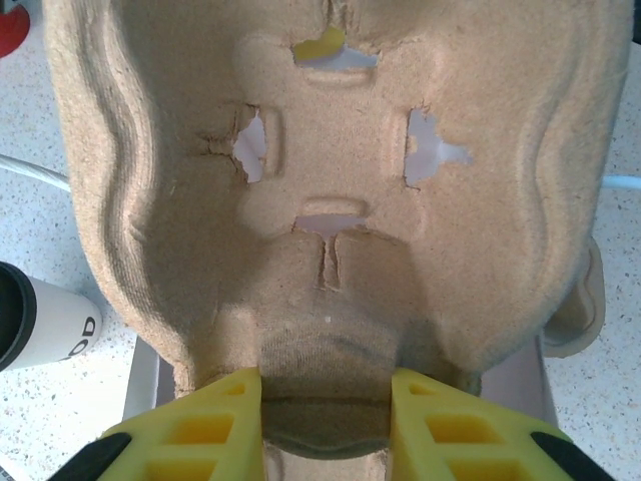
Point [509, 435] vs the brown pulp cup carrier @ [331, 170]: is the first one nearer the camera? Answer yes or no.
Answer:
yes
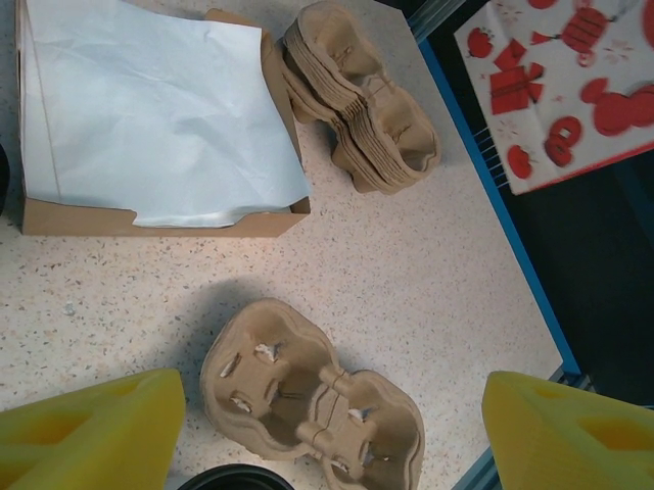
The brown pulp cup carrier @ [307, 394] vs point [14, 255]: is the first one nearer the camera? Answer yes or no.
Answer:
no
